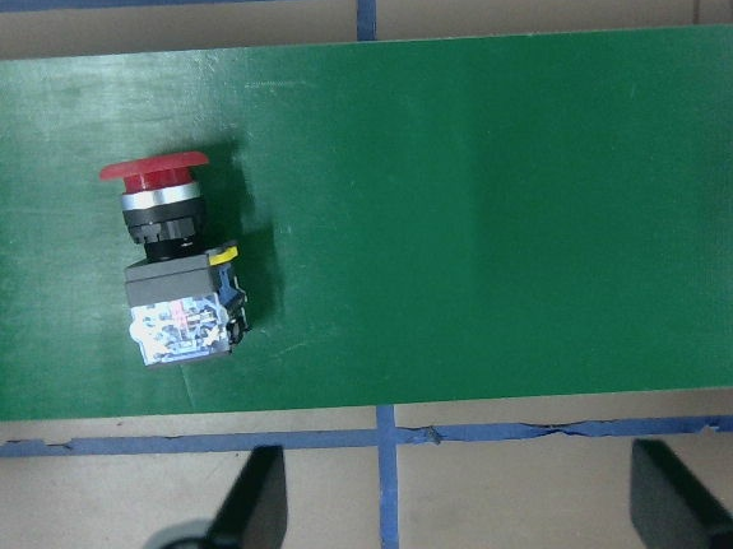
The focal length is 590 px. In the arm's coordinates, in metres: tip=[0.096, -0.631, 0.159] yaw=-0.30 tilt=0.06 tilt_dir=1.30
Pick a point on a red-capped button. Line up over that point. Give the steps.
Red-capped button: pixel (157, 172)
Going straight down, the gripper lands at: (440, 368)
Offset right in the image ≈ -0.106 m
Offset up in the image ≈ 0.085 m
Image right, in the arm's axes = (cos(yaw), sin(yaw)) = (cos(-0.30), sin(-0.30)) = (0.955, -0.296)
Image up, in the arm's axes = (-sin(yaw), cos(yaw)) = (0.296, 0.955)
Move = offset right · image right + offset up · image up = -0.106 · (0.955, -0.296) + 0.085 · (0.296, 0.955) = (-0.076, 0.113) m
Target = tip + move = (0.096, -0.631) + (-0.076, 0.113) = (0.020, -0.518) m
Distance to move = √((-0.076)² + 0.113²) = 0.136 m
Lined up before moving (within 0.02 m)? 0.136 ≥ 0.02, so no
